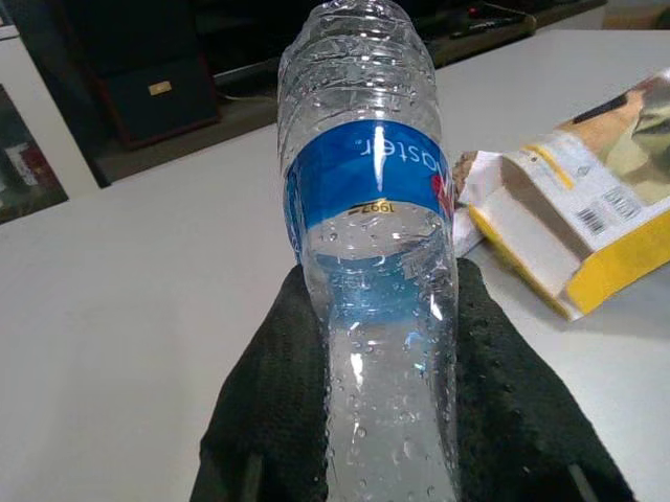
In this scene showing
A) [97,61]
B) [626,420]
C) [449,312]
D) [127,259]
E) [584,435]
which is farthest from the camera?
[97,61]

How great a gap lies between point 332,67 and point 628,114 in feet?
0.72

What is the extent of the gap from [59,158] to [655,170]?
3.294 feet

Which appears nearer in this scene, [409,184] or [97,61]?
[409,184]

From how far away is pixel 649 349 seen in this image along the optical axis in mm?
223

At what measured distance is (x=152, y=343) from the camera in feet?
0.94

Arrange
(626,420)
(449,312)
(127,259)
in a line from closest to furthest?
1. (449,312)
2. (626,420)
3. (127,259)

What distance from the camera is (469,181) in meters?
0.28

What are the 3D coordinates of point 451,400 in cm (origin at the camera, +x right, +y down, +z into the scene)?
(1.9, 2.6, 7.3)

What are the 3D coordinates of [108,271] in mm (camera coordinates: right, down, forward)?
(-207, 18, 371)

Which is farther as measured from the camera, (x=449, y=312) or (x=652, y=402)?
(x=652, y=402)

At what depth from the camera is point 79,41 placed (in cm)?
83.4

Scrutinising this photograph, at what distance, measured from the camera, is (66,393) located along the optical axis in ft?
0.85

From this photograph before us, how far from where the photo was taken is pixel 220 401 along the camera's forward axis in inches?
2.56

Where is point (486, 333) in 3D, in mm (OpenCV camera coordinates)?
(24, 14, 69)

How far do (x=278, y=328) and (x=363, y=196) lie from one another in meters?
0.03

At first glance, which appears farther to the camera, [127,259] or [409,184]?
[127,259]

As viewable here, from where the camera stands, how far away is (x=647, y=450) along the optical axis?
184 millimetres

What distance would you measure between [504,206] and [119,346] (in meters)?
0.27

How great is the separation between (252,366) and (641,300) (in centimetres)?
26.6

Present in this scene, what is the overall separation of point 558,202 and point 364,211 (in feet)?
0.65

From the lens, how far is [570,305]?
238 mm

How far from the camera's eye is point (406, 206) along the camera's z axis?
0.284ft
